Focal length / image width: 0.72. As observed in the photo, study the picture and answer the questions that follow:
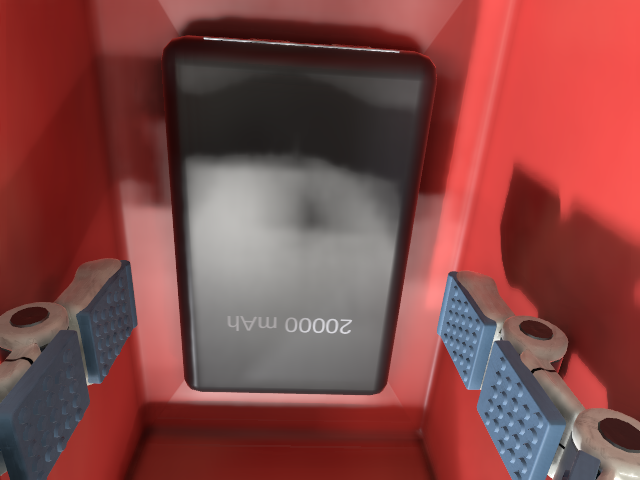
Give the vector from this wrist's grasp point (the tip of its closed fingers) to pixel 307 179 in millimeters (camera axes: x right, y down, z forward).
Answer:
(4, -40, 18)

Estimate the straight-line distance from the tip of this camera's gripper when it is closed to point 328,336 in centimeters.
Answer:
5.0

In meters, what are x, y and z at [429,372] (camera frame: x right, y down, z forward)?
(0.051, 0.062, 0.219)

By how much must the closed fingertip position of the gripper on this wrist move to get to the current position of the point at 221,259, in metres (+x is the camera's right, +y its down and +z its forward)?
(-0.027, -0.013, 0.029)

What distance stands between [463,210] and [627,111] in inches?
3.32

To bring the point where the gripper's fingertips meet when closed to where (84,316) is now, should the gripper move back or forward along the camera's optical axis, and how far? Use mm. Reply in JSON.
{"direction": "back", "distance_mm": 27}

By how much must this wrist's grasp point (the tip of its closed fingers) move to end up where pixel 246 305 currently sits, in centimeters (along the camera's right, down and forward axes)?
(-1.9, 0.5, 3.8)

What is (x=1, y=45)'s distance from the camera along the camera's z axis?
10.8cm

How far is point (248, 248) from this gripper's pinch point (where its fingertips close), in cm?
3.7

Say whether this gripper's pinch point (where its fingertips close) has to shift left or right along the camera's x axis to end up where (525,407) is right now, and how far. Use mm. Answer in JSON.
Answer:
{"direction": "right", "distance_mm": 51}

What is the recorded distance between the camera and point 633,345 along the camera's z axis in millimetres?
99

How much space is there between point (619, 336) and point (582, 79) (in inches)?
2.51

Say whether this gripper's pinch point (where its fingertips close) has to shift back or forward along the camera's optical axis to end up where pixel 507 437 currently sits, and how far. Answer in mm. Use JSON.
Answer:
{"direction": "back", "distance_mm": 35}

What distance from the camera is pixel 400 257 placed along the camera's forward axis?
17.1 cm

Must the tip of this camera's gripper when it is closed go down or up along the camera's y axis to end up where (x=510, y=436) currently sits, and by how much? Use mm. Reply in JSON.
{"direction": "down", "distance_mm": 23}

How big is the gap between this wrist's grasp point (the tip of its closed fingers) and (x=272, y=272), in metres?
0.034

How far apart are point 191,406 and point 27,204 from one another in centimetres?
13.6

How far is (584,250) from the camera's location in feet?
0.379

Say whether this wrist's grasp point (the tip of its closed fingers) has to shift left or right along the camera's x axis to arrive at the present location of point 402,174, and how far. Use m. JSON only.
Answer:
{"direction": "right", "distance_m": 0.036}

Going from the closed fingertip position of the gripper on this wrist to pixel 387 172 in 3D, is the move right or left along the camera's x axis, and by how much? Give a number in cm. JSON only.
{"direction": "right", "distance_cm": 3.1}
